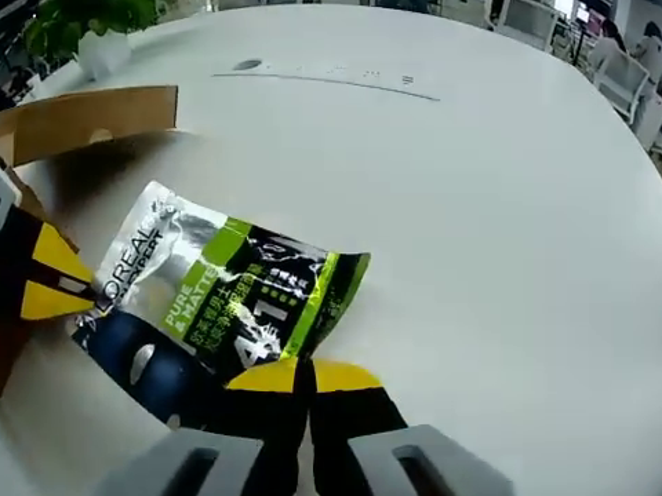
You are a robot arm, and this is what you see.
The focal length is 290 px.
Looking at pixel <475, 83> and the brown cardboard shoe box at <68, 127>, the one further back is pixel <475, 83>.
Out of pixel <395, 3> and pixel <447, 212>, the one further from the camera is pixel <395, 3>.
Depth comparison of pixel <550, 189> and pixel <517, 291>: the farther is pixel <550, 189>.
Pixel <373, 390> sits 8.0 centimetres from the camera.
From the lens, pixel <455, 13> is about 177.2 centimetres away.
